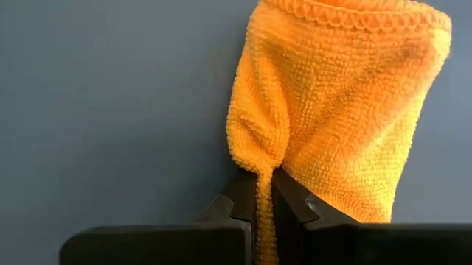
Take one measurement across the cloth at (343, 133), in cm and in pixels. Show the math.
True size ≈ 8.4 cm
Edges: (229, 109), (409, 148)
Apparent size = sqrt((409 - 229)^2 + (148 - 109)^2) = 184 px
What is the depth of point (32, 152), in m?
0.095
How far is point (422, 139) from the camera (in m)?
0.156
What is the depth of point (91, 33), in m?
0.095
